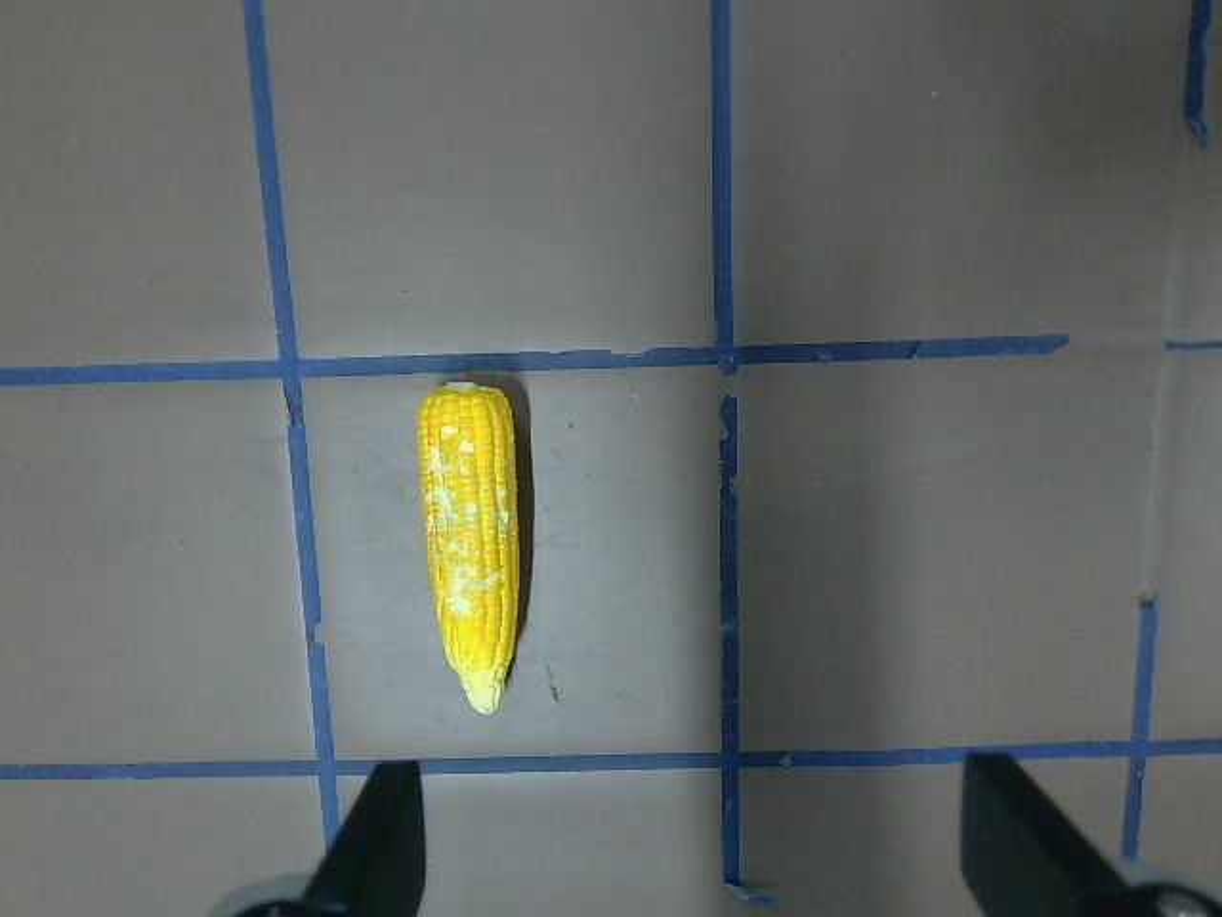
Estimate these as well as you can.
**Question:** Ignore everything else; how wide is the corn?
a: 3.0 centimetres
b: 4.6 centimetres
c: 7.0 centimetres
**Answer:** b

